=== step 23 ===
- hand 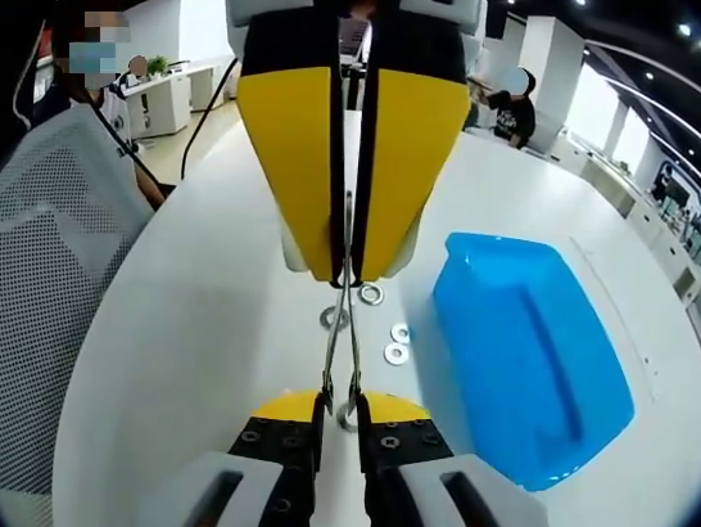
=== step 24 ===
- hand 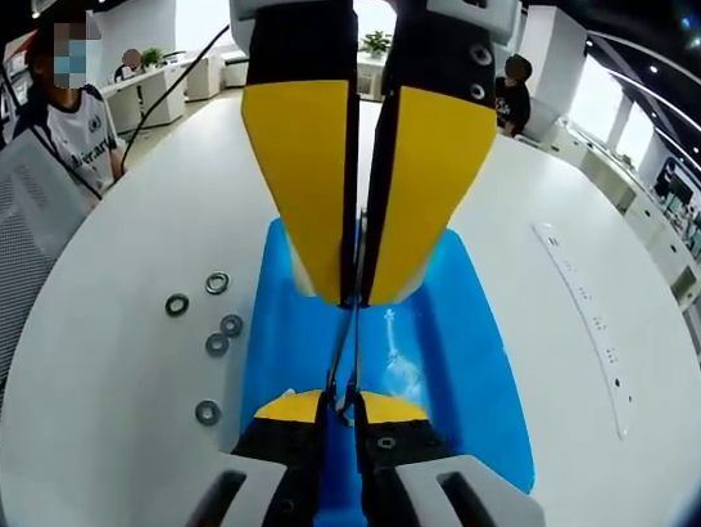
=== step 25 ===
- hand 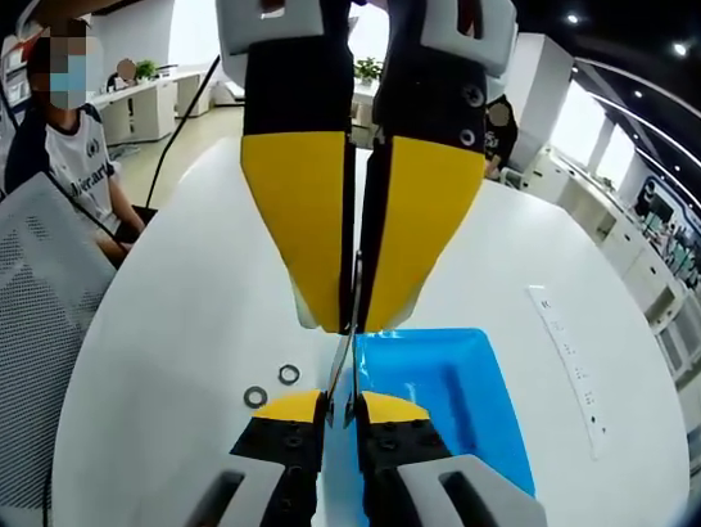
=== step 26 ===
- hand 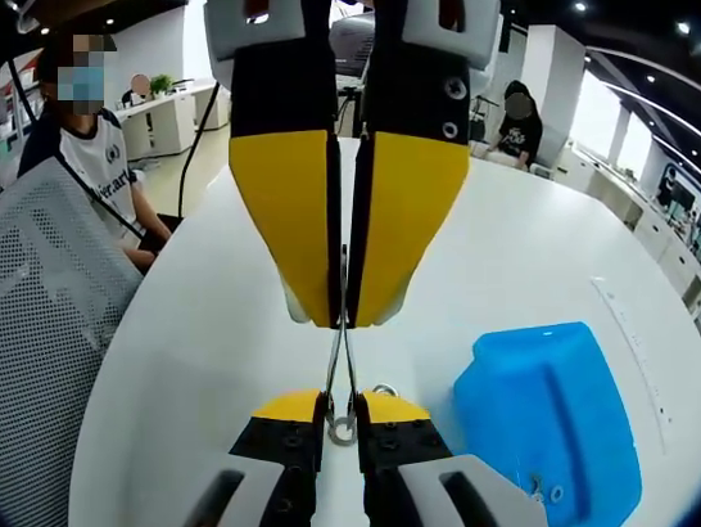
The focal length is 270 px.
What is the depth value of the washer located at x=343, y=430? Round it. I'd estimate 14 centimetres.
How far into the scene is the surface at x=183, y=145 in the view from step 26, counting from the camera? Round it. The camera is 254 centimetres from the surface at x=183, y=145 in the view from step 26.
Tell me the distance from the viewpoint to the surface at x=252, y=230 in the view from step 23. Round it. Roughly 23 centimetres from the viewpoint.
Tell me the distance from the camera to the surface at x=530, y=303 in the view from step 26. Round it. It's about 24 centimetres away.
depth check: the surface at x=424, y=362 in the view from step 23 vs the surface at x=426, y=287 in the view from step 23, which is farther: The surface at x=426, y=287 in the view from step 23, it's more distant.
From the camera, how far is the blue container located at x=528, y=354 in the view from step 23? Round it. I'd say 17 centimetres.
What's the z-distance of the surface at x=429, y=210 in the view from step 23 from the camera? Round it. 30 centimetres, roughly.
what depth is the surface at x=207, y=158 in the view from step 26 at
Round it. Around 240 centimetres.
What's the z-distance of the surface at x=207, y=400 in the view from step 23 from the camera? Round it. It's roughly 12 centimetres from the lens.
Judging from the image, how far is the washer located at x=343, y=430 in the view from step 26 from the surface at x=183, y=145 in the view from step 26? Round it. They're about 344 centimetres apart.
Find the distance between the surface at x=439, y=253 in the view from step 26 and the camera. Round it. Roughly 28 centimetres from the viewpoint.
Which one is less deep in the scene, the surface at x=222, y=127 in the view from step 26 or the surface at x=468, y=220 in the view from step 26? the surface at x=468, y=220 in the view from step 26
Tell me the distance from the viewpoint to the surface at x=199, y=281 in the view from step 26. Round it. It's about 22 centimetres away.
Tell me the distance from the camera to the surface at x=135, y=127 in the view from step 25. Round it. 217 centimetres, roughly.
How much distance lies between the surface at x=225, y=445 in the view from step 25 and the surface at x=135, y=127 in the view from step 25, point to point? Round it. Roughly 364 centimetres.
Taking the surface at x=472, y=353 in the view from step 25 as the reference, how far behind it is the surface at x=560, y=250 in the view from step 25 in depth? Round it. 28 centimetres.
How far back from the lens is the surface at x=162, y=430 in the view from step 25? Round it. Around 14 centimetres.
